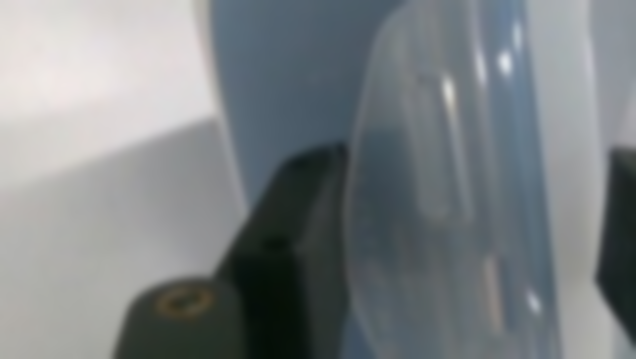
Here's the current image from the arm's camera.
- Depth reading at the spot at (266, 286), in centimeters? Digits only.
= 8.2
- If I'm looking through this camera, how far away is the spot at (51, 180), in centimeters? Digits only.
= 14.9
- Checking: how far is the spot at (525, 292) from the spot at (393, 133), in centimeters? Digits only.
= 3.4
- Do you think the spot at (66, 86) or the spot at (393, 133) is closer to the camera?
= spot at (393, 133)
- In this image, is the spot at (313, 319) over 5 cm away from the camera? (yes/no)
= yes
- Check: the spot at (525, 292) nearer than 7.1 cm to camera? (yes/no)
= no
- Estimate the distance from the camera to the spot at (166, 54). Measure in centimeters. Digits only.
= 18.0
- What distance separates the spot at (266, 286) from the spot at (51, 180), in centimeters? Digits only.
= 8.4
